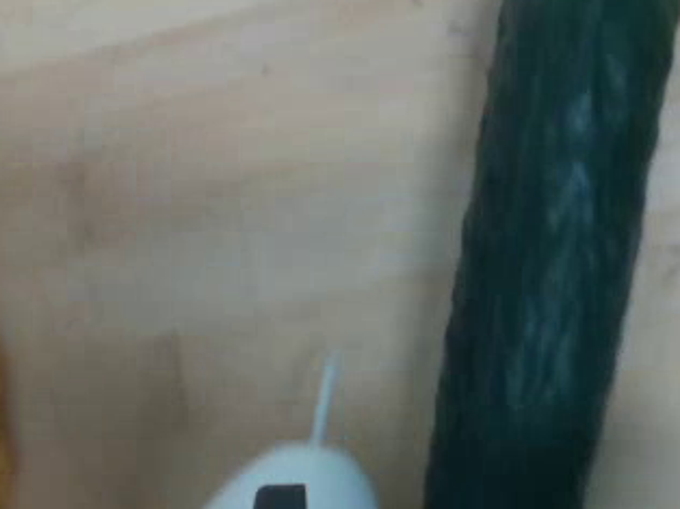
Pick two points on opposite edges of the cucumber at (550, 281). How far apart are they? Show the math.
Physical span ≈ 3.5 cm
Edges: (459, 266), (628, 295)
Span in the image = √((628 − 459)² + (295 − 266)²) = 171 px
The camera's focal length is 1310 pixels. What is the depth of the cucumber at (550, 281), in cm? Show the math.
Depth = focal length × physical span ÷ span in the image = 1310 × 3.5 ÷ 171 = 26.8 cm
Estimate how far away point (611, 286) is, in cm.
26.2
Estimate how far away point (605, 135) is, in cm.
26.0
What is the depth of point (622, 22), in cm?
26.2
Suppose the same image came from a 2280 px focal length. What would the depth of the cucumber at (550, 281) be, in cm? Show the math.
Depth = focal length × physical span ÷ span in the image = 2280 × 3.5 ÷ 171 = 46.7 cm
